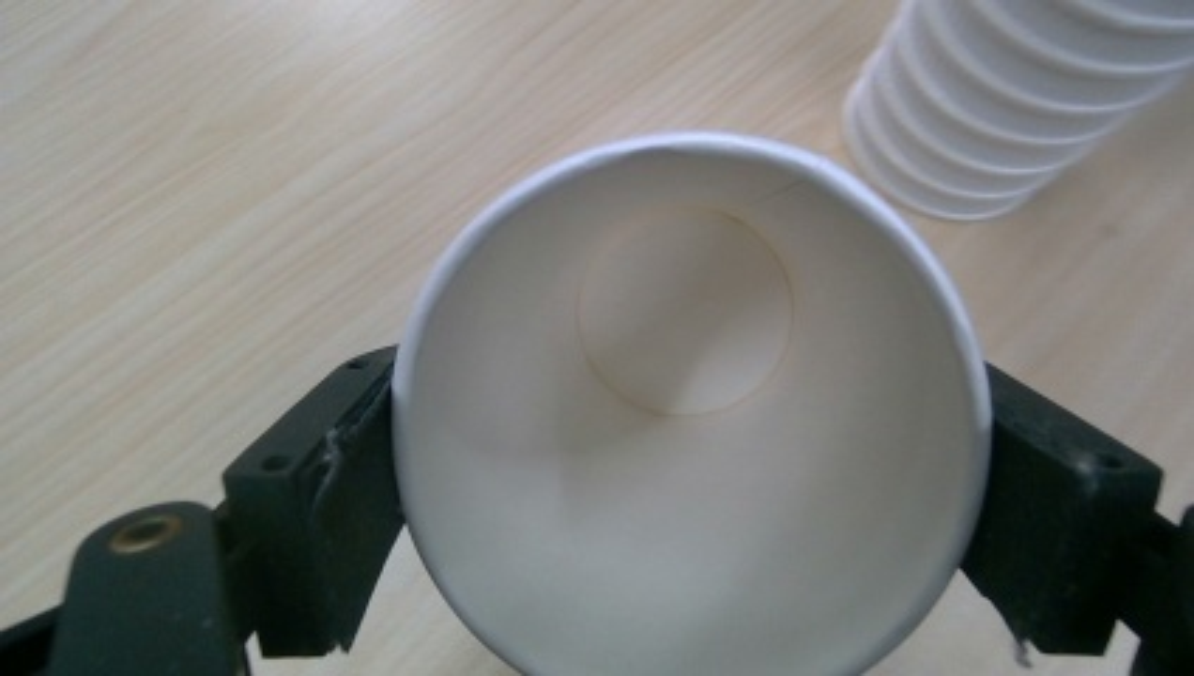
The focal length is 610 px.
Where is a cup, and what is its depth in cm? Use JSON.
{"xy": [694, 407], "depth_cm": 13.8}
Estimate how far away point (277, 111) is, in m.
0.240
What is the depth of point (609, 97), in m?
0.247
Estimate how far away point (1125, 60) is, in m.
0.156
